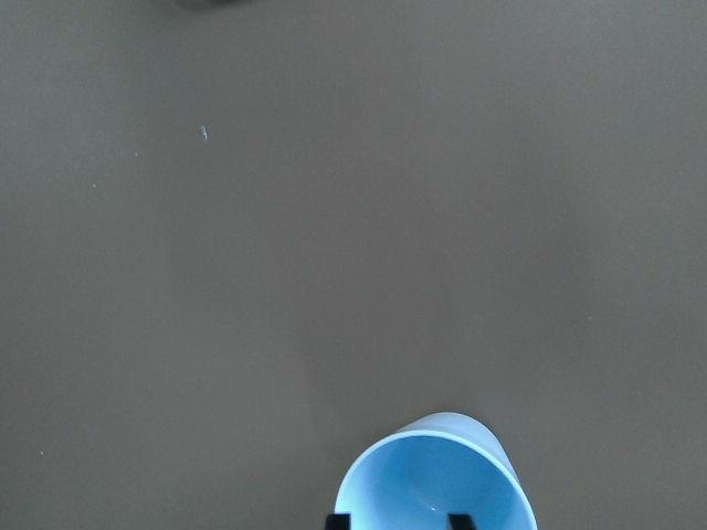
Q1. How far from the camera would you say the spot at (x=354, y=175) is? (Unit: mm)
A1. 293mm

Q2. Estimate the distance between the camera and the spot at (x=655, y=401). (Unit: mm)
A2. 244mm

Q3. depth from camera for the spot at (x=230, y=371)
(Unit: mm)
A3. 306mm

